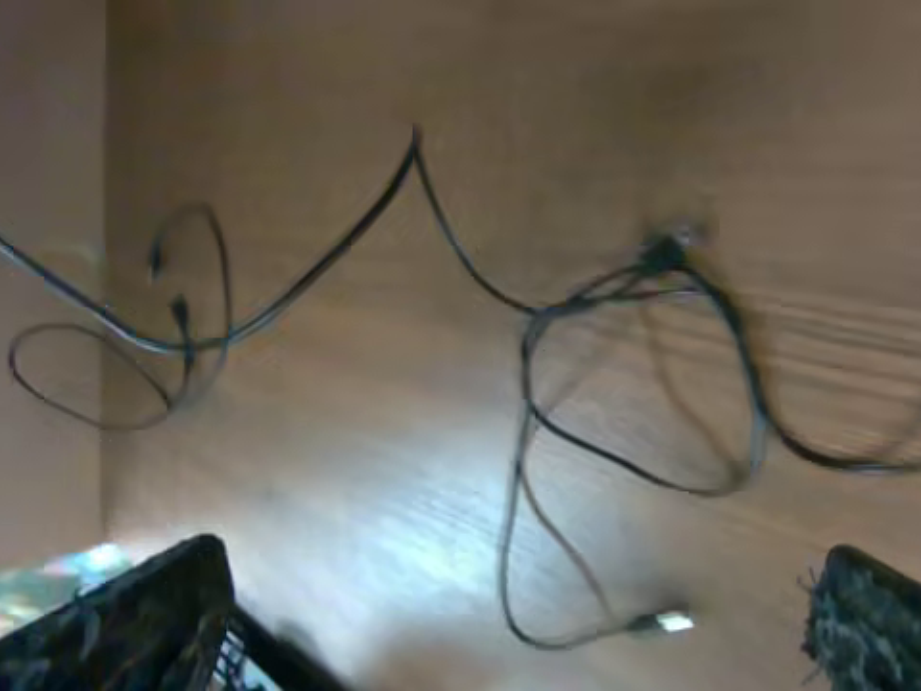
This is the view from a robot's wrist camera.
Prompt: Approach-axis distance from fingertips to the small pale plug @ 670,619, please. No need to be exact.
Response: 15 centimetres

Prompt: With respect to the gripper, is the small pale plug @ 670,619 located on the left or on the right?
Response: Right

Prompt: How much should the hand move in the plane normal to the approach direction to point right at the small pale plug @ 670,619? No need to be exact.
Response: Right: 7 centimetres; down: 18 centimetres

